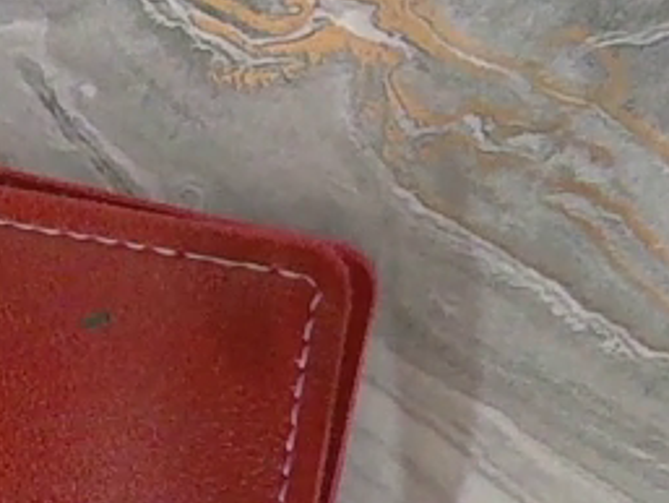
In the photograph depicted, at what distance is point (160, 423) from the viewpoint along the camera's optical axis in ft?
0.331

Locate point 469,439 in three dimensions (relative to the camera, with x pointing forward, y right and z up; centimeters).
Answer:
(11.7, 1.6, -2.2)

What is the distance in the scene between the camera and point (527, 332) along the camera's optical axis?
4.50 inches

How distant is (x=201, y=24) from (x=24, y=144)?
26mm

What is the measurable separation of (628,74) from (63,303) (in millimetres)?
63

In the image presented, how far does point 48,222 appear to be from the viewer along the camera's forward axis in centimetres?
10.1

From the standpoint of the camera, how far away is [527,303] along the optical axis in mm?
114

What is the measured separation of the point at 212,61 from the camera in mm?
118

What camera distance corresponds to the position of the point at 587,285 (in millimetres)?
113

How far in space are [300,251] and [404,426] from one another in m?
0.031

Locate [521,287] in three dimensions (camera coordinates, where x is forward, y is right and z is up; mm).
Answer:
(114, 21, -4)

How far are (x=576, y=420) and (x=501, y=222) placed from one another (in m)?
0.024

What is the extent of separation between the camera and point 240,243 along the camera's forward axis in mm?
98

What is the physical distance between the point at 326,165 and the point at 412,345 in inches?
0.89

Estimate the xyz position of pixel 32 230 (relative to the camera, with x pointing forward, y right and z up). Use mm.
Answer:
(101, -30, 2)

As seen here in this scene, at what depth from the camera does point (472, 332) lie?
0.379 ft

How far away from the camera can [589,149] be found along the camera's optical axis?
11.1cm
